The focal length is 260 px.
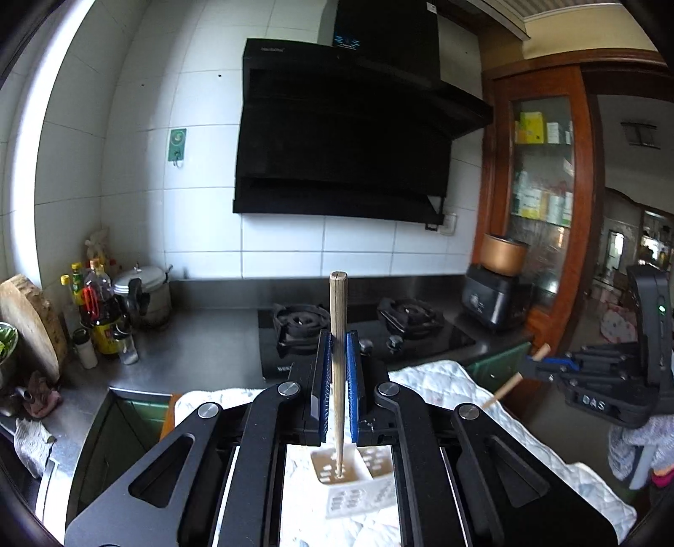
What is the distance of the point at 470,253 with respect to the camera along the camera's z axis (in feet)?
4.313

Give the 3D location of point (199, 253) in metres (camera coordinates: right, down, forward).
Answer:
(-0.546, -0.071, 0.908)

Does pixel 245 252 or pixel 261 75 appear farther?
pixel 245 252

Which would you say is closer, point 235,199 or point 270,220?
point 235,199

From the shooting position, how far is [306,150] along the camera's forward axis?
32.79 inches

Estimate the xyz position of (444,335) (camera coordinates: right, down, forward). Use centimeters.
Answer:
(38.7, 23.7, 89.1)

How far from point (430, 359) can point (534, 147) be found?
44.26 inches

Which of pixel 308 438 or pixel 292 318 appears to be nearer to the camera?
pixel 308 438

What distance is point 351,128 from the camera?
33.19 inches

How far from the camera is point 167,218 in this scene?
2.709 feet

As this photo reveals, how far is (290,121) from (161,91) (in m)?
0.586

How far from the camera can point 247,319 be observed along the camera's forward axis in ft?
2.951

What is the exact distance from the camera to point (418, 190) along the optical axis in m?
1.025

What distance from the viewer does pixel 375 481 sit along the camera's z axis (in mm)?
226

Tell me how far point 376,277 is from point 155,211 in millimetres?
975

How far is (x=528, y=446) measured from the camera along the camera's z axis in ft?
1.145

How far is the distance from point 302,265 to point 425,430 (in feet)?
3.334

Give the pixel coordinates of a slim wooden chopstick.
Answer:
(338, 320)
